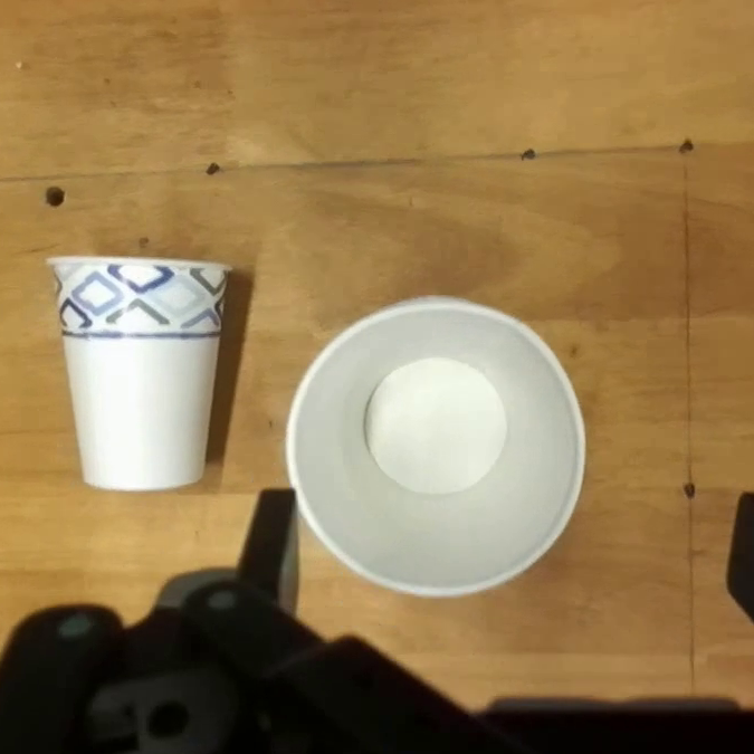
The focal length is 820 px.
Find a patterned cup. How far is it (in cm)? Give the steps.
Location: (140, 303)
Opposite edges: (139, 258), (139, 489)
Size in pixels = 489 - 258 = 231 px
Real size ≈ 9.5 cm
Distance from the camera = focal length * real size / size in pixels = 820 * 9.5 / 231 = 33.7 cm
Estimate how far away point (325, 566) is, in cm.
38.5
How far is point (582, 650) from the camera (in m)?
0.38
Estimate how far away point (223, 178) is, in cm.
38.3
